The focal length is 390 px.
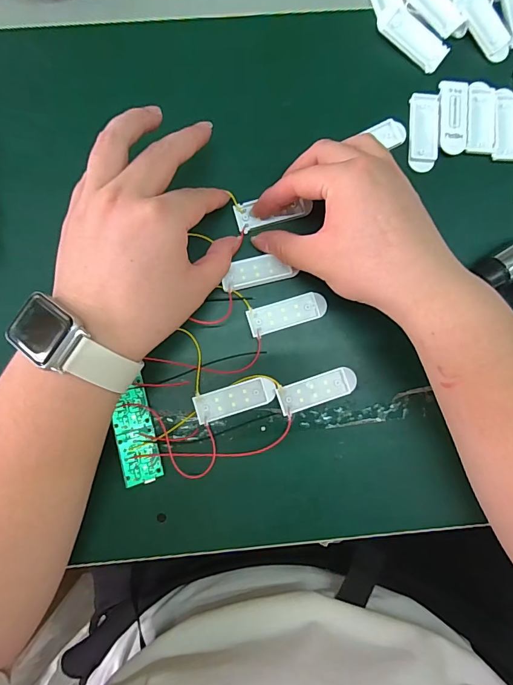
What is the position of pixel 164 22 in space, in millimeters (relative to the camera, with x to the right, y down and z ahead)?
(-69, -239, 294)

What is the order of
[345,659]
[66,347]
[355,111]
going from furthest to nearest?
[355,111], [345,659], [66,347]

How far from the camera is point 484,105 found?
0.300m

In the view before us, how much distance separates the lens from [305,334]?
0.291 meters

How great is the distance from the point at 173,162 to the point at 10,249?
147 mm

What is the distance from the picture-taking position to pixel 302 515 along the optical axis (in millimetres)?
279

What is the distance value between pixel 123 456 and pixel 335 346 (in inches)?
6.53

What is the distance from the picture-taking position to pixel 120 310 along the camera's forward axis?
213 millimetres

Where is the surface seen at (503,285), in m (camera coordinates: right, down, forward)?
(0.172, -0.040, 0.275)

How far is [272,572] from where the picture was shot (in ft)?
1.180

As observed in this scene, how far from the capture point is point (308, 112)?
0.297 metres

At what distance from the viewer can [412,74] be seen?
0.994 feet

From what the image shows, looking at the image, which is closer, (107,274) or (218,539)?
(107,274)

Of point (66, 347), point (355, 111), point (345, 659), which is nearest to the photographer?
point (66, 347)

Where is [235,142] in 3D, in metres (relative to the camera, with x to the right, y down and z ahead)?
(-0.016, -0.150, 0.296)

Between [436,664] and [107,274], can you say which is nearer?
[107,274]

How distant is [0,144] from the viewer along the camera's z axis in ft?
0.953

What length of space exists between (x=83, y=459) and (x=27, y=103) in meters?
0.263

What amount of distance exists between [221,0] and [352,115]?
13.2 centimetres

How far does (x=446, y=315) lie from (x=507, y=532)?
15.1 centimetres

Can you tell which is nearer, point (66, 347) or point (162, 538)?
point (66, 347)

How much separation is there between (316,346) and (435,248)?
105 mm

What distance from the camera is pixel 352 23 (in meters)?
0.303
